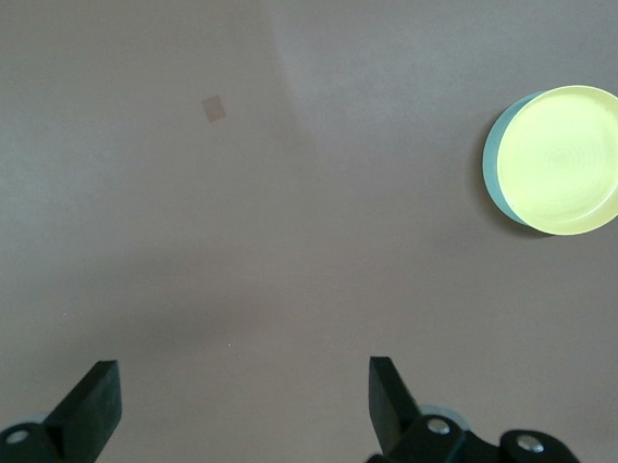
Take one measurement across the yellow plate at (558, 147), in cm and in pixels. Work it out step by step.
True size: about 18.6 cm
Opposite edges: (557, 88), (557, 234)
Size in the image = 234 - 88 = 146 px
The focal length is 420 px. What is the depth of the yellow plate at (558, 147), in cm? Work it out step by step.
Distance from the camera = focal length * true size / size in the image = 420 * 18.6 / 146 = 53.5 cm
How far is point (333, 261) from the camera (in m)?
0.565
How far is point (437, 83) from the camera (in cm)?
54.2
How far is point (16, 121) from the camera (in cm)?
54.3
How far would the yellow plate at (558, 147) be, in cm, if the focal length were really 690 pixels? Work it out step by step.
Distance from the camera = focal length * true size / size in the image = 690 * 18.6 / 146 = 87.9 cm
